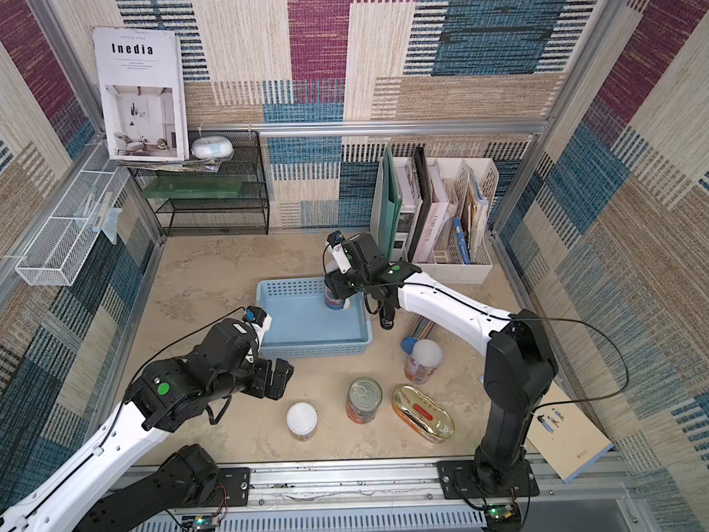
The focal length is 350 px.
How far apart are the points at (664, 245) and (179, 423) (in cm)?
89.5
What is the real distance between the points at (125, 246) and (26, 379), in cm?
45.9
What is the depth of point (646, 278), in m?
0.703
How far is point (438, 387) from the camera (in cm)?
87.7
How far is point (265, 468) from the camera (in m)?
0.787
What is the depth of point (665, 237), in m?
0.664
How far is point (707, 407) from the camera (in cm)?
60.4
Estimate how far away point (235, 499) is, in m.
0.733
